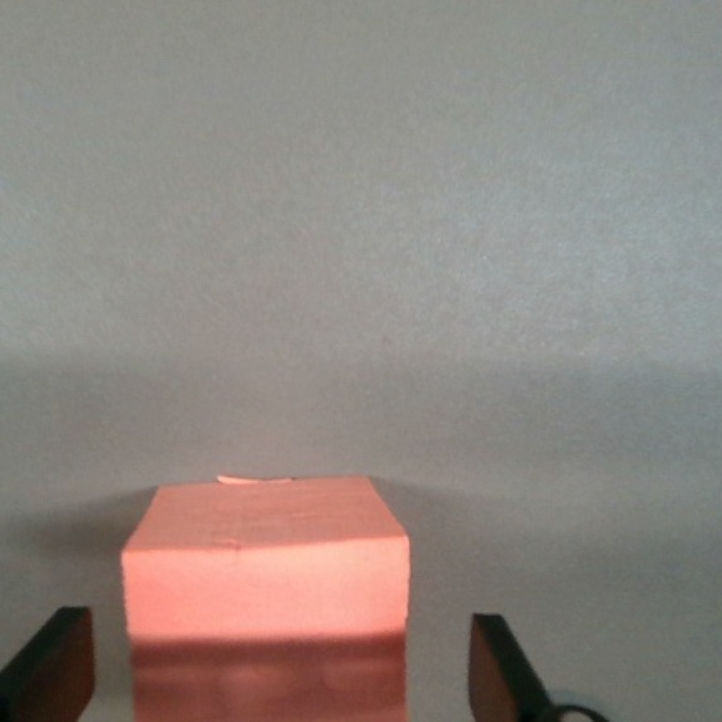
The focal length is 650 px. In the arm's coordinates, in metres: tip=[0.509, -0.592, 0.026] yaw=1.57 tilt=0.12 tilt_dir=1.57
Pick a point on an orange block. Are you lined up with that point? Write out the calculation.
Orange block: at (265, 574)
Going straight down, the gripper lands at: (282, 650)
Error right in the picture: about -0.005 m
Error up in the picture: about 0.029 m
Picture right, in the arm's axes = (cos(yaw), sin(yaw)) = (cos(1.57), sin(1.57)) = (0.001, 1.000)
Picture up, in the arm's axes = (-sin(yaw), cos(yaw)) = (-1.000, 0.001)
Move = error right * picture right + error up * picture up = -0.005 * (0.001, 1.000) + 0.029 * (-1.000, 0.001) = (-0.029, -0.005) m
Target = tip + move = (0.509, -0.592) + (-0.029, -0.005) = (0.480, -0.597) m
Distance to move = sqrt((-0.029)^2 + (-0.005)^2) = 0.029 m
Lined up (within 0.02 m)? 0.029 >= 0.02, so no
